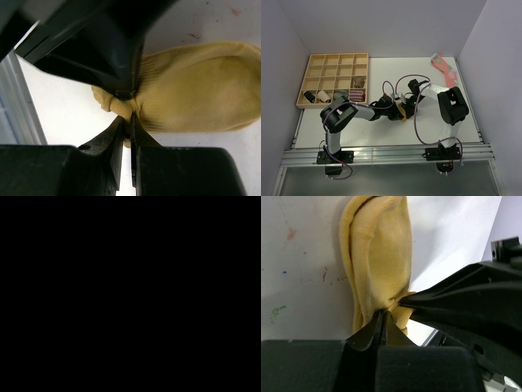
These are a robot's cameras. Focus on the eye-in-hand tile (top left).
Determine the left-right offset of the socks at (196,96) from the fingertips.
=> 5.4 cm right
